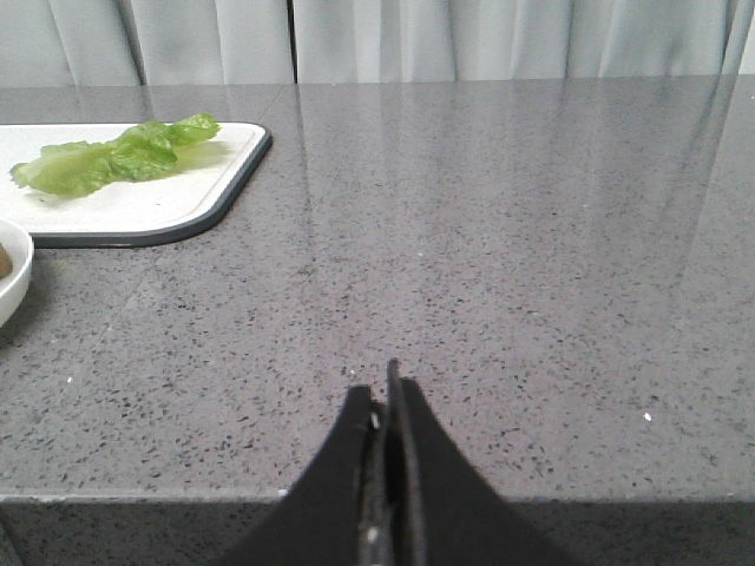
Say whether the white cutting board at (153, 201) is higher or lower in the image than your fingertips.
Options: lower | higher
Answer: higher
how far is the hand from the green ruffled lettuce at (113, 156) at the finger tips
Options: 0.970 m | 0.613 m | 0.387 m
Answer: 0.387 m
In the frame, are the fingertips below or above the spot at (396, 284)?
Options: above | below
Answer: below
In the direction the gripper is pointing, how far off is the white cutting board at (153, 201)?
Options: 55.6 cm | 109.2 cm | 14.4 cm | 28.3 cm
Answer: 28.3 cm
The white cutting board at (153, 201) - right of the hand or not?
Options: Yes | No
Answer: No
